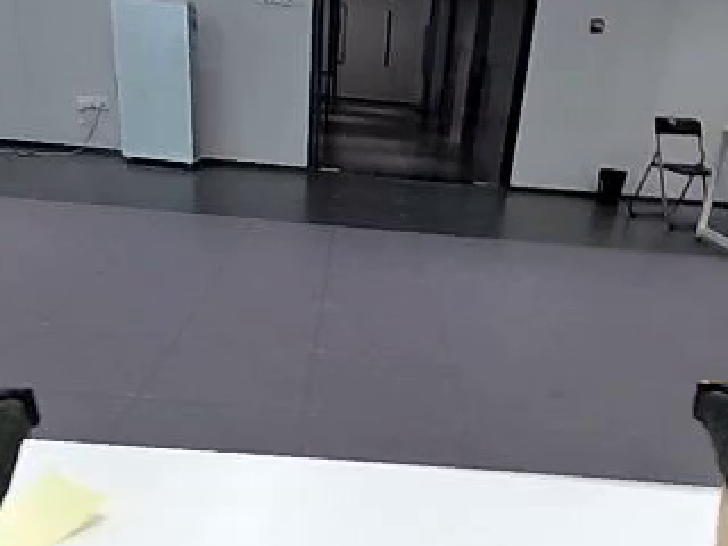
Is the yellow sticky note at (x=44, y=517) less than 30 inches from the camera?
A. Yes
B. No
A

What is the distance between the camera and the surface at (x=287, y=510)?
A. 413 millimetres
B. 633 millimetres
A

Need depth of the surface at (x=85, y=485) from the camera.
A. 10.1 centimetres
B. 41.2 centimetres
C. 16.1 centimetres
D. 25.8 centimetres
B

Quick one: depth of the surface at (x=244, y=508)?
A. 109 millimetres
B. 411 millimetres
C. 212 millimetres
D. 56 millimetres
B

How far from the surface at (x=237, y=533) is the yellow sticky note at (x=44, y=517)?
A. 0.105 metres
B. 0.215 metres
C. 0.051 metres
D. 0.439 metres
A

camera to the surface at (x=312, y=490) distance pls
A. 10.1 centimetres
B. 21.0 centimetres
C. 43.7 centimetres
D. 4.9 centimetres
C

